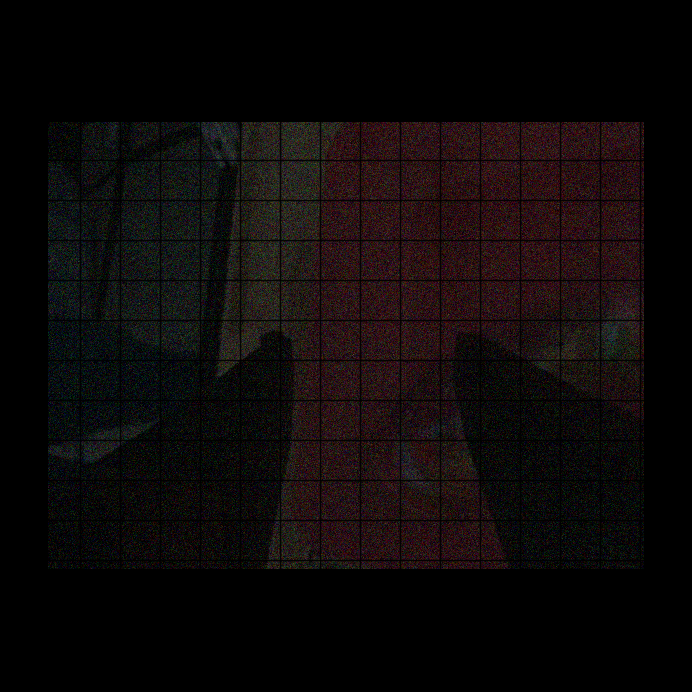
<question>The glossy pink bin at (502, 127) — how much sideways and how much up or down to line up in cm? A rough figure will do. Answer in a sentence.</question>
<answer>Along its own axes, the gripper should go toward the glossy pink bin at (502, 127) by 7 cm right and 3 cm up.</answer>
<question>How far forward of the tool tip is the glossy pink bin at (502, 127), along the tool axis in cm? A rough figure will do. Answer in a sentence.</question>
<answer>The gripper's remaining advance to be level with the glossy pink bin at (502, 127) is 15 cm.</answer>
